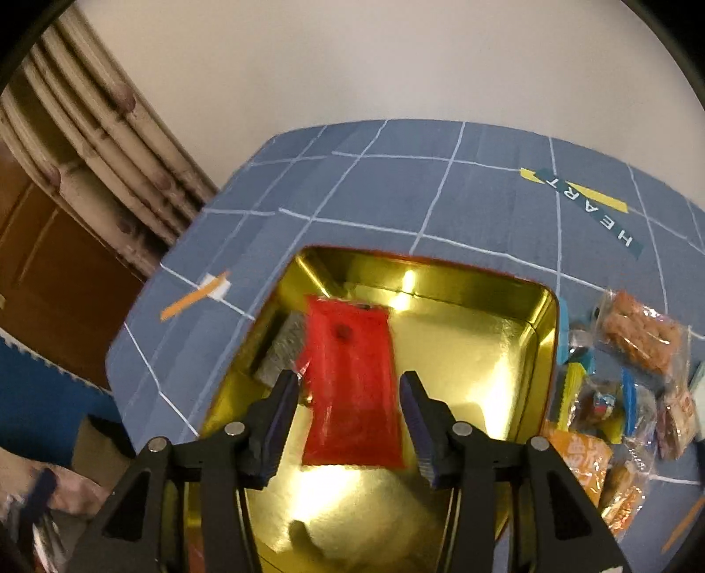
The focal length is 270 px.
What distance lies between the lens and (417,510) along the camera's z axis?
4.90 inches

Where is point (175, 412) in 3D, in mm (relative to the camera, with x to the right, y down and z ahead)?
(-176, 111, 220)

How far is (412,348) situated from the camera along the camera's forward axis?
17.8 cm

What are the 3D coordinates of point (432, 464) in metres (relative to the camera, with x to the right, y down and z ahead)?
(0.024, 0.045, 0.064)

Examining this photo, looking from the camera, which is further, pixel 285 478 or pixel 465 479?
pixel 285 478

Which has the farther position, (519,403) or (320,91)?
(320,91)

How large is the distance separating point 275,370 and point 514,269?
0.190 m

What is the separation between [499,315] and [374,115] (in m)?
0.383

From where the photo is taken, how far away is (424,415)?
80mm

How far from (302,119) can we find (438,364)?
50.8 cm

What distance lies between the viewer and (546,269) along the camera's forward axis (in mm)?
167

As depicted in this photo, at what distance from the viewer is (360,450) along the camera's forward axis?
0.146 meters

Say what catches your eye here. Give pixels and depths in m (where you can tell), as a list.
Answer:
- grey packet (282, 353): 0.178 m
- gold tray (494, 344): 0.157 m
- red snack packet (353, 388)

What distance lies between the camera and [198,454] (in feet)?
0.205

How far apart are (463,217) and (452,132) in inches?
6.77

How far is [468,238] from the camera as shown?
0.206 metres

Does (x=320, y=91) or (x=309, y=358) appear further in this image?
(x=320, y=91)

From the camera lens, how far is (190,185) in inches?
31.30
